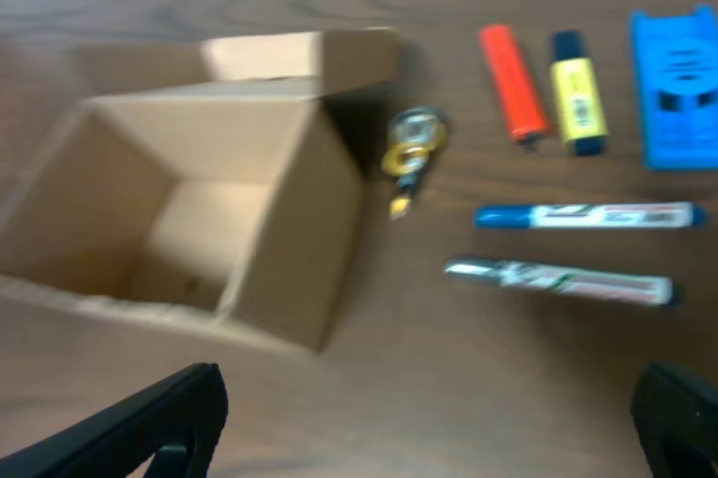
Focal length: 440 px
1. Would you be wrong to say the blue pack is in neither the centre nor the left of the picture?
No.
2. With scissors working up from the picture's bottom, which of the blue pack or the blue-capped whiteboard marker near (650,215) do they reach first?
The blue-capped whiteboard marker.
